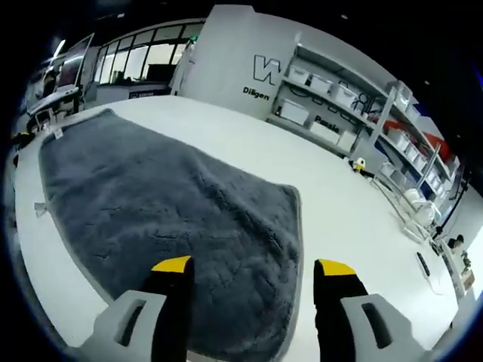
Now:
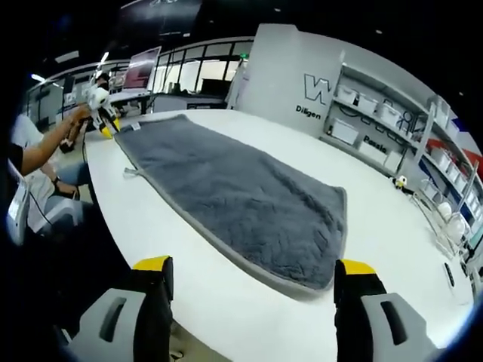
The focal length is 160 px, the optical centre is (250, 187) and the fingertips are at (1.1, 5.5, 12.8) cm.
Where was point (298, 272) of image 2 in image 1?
[233, 345]
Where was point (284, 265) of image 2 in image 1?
[212, 341]
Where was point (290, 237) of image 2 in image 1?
[215, 294]
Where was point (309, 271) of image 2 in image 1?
[250, 341]
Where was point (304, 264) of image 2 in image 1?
[241, 332]
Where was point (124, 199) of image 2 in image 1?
out of view
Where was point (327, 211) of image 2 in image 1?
[272, 235]
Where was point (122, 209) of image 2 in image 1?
out of view
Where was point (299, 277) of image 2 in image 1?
[236, 352]
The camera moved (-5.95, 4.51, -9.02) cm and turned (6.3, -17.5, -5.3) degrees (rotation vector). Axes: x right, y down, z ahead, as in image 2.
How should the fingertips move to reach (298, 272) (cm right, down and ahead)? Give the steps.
In image 1: (233, 345)
Lens distortion: too large to triangulate
Depth: about 16.3 cm
Right of the camera: about 5.6 cm
Down from the camera: about 9.9 cm
Offset = (right, down, depth) - fingertips = (5.6, 9.9, 16.3) - (1.1, 5.5, 12.8) = (4.5, 4.4, 3.5) cm
Between the fingers? no
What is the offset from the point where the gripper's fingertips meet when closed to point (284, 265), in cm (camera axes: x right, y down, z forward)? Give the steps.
In image 1: (212, 341)
Lens distortion: too large to triangulate
Depth: about 16.8 cm
Right of the camera: about 4.0 cm
Down from the camera: about 9.1 cm
Offset = (right, down, depth) - fingertips = (4.0, 9.1, 16.8) - (1.1, 5.5, 12.8) = (2.9, 3.6, 4.0) cm
Between the fingers? no
